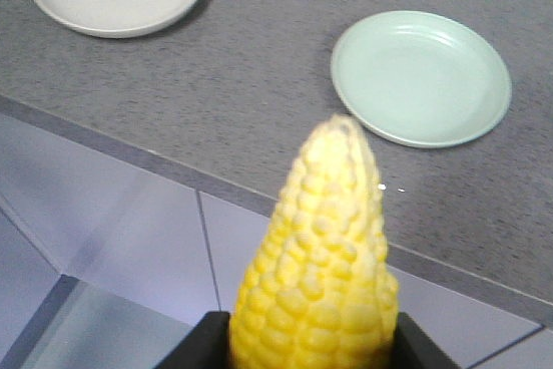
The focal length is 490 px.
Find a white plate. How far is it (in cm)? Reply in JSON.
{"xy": [421, 79], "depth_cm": 57.0}
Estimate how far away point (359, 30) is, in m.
0.592
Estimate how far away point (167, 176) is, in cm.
53.0
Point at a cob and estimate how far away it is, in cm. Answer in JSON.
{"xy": [312, 328], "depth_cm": 9.6}
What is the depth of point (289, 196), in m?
0.106
